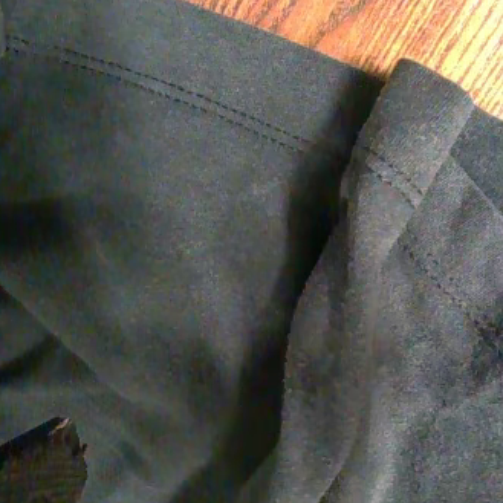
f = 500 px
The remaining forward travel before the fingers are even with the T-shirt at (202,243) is 6.4 cm.
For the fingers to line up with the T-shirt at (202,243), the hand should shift 3.3 cm to the left.
